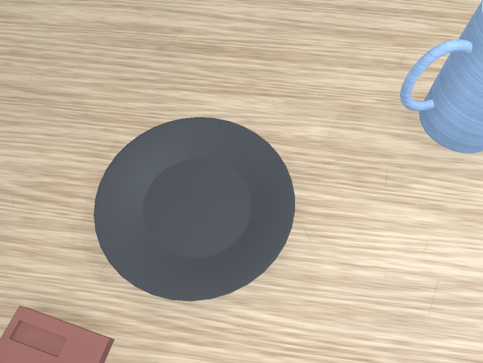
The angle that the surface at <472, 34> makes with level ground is 88°.
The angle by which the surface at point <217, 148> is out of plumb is 66°.
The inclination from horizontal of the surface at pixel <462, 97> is 86°.
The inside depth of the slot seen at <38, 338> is 0.5 centimeters.
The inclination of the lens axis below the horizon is 62°.
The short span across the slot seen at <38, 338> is 1.4 centimeters.
